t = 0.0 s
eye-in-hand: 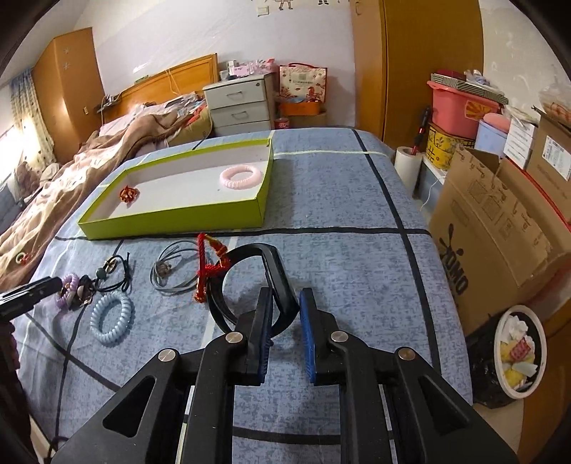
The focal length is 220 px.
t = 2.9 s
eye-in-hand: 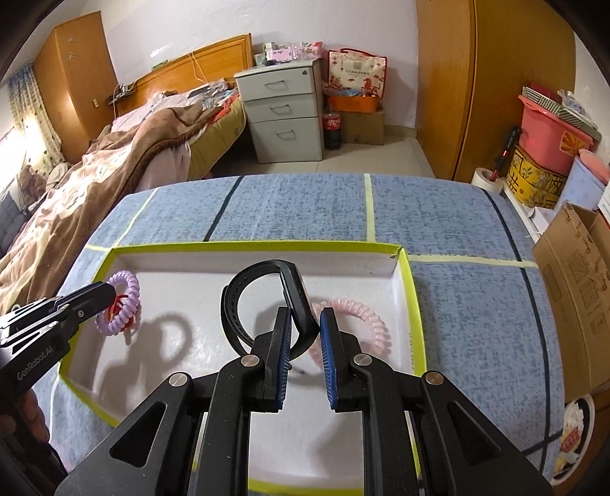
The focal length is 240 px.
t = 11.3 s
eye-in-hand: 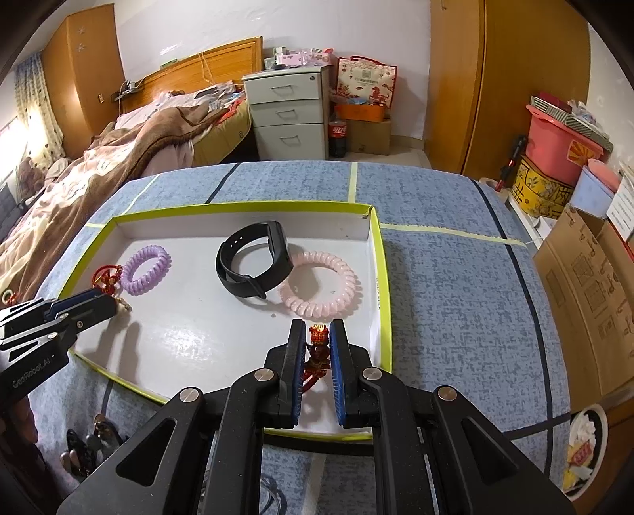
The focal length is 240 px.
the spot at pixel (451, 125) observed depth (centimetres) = 80.1
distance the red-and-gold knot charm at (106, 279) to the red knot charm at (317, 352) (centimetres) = 20.1
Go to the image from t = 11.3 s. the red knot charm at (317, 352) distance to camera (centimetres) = 10.8
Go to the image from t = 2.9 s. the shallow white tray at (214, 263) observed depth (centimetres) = 18.0
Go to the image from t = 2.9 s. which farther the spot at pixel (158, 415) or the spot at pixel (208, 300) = spot at pixel (208, 300)
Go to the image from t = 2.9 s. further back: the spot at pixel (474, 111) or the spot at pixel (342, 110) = spot at pixel (342, 110)
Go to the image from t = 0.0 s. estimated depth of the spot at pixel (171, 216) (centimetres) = 19.3
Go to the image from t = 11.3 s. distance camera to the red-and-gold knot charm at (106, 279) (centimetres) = 16.2
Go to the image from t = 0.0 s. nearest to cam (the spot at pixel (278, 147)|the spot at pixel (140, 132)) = spot at pixel (278, 147)
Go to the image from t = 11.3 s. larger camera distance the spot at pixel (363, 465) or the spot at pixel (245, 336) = spot at pixel (245, 336)
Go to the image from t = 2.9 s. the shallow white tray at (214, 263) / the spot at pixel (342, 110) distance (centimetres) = 133.7
